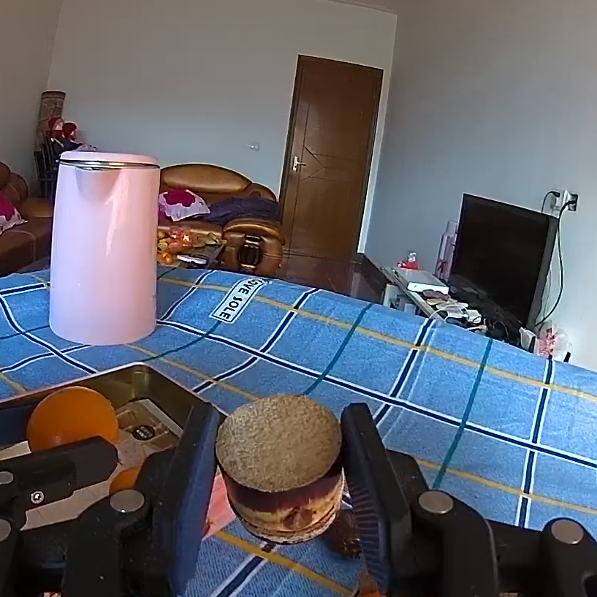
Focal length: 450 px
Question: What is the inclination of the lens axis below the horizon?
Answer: 18 deg

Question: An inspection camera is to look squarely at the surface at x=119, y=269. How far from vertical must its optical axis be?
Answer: 87 deg

